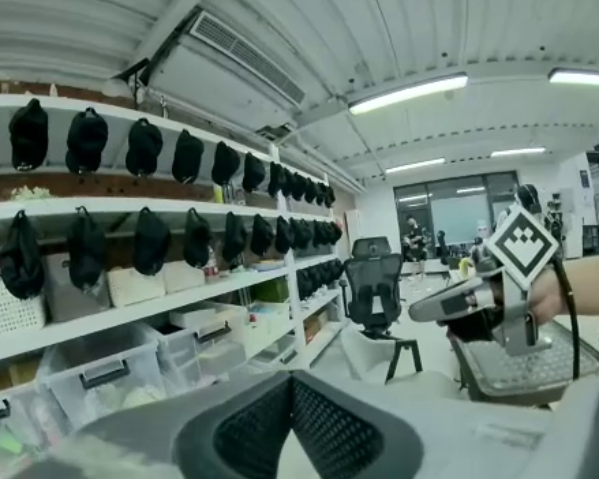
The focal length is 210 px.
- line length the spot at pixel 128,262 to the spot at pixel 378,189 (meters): 4.86
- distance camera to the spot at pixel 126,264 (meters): 1.01
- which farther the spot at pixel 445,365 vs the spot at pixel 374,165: spot at pixel 374,165
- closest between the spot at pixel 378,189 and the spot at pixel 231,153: spot at pixel 231,153
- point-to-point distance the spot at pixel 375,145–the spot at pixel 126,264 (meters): 3.73
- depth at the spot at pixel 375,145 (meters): 3.33
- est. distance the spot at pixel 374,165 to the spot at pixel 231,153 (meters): 3.62
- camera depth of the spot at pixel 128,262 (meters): 1.03
